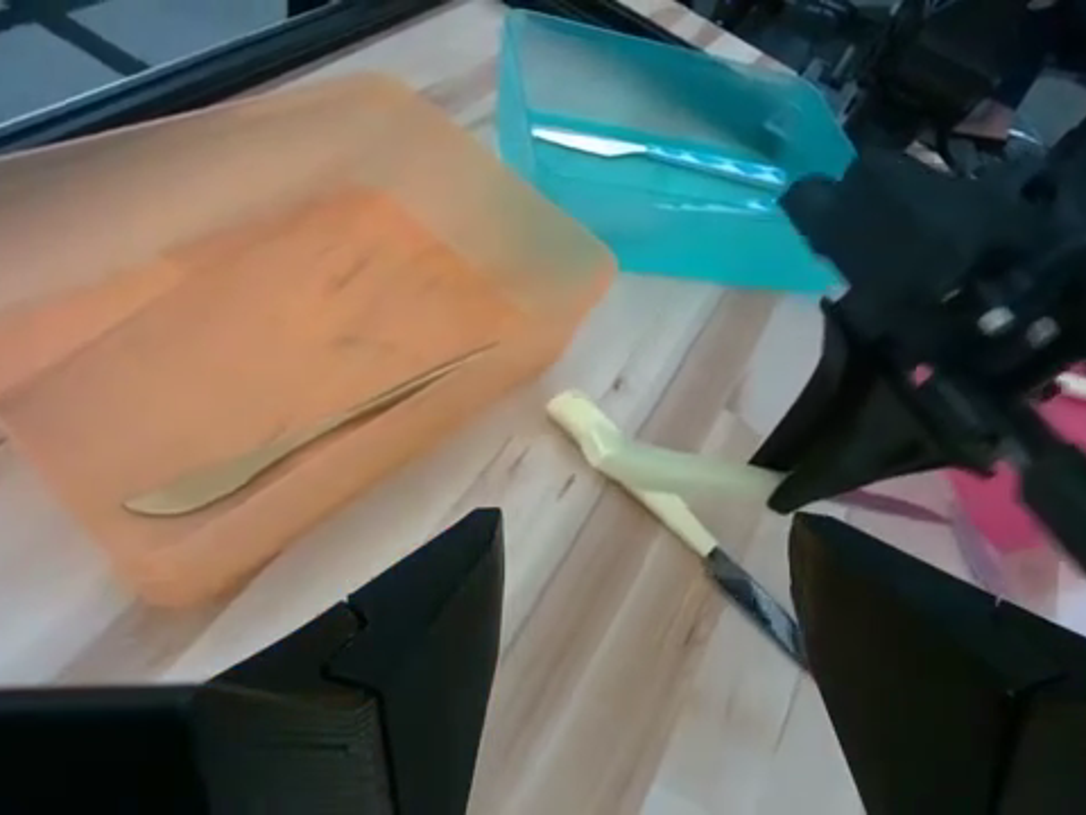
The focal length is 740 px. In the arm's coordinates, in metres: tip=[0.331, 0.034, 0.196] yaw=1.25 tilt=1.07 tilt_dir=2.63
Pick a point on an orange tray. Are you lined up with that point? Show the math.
Orange tray: pixel (182, 279)
Going straight down, the gripper lands at: (424, 813)
Gap right in the picture ≈ -0.149 m
Gap up in the picture ≈ 0.224 m
Picture right, in the arm's axes = (cos(yaw), sin(yaw)) = (cos(1.25), sin(1.25)) = (0.315, 0.949)
Picture up, in the arm's axes = (-sin(yaw), cos(yaw)) = (-0.949, 0.315)
Move = gap right * picture right + gap up * picture up = -0.149 * (0.315, 0.949) + 0.224 * (-0.949, 0.315) = (-0.260, -0.071) m
Goal = tip + move = (0.331, 0.034) + (-0.260, -0.071) = (0.071, -0.037) m
Length of the move = sqrt((-0.260)^2 + (-0.071)^2) = 0.270 m
Lined up (within 0.02 m)? 0.270 >= 0.02, so no
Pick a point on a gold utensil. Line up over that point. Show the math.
Gold utensil: pixel (213, 483)
Going straight down, the gripper lands at: (424, 813)
Gap right in the picture ≈ -0.103 m
Gap up in the picture ≈ 0.116 m
Picture right, in the arm's axes = (cos(yaw), sin(yaw)) = (cos(1.25), sin(1.25)) = (0.315, 0.949)
Picture up, in the arm's axes = (-sin(yaw), cos(yaw)) = (-0.949, 0.315)
Move = gap right * picture right + gap up * picture up = -0.103 * (0.315, 0.949) + 0.116 * (-0.949, 0.315) = (-0.143, -0.061) m
Goal = tip + move = (0.331, 0.034) + (-0.143, -0.061) = (0.188, -0.027) m
Length of the move = sqrt((-0.143)^2 + (-0.061)^2) = 0.155 m
Lined up before moving (within 0.02 m)? 0.155 >= 0.02, so no
